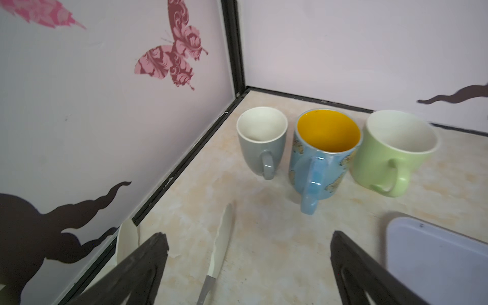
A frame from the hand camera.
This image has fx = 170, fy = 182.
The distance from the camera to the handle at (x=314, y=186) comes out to 19.4 centimeters.
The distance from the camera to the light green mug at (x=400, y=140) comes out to 25.4 centimeters.
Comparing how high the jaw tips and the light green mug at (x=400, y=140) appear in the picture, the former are lower.
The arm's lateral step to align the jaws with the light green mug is 23.1 centimeters to the right.
